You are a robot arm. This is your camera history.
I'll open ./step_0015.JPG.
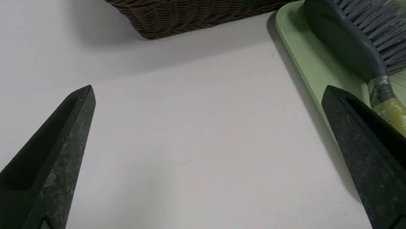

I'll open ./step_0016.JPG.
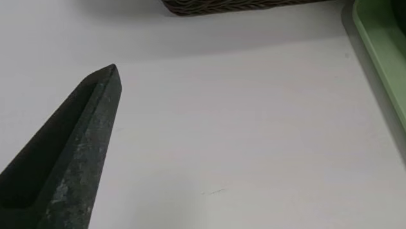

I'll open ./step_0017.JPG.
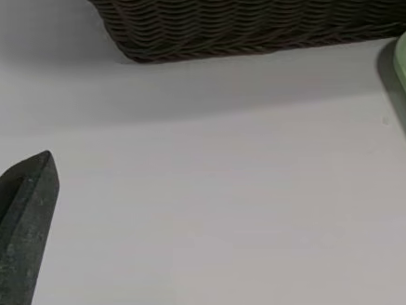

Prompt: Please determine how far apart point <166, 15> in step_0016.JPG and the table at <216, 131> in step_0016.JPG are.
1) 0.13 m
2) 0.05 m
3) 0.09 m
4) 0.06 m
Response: 1) 0.13 m

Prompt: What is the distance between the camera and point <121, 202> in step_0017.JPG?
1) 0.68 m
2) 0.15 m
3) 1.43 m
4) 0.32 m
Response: 4) 0.32 m

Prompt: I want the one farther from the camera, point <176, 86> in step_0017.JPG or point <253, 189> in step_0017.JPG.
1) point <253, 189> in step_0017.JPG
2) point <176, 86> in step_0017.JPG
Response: 2) point <176, 86> in step_0017.JPG

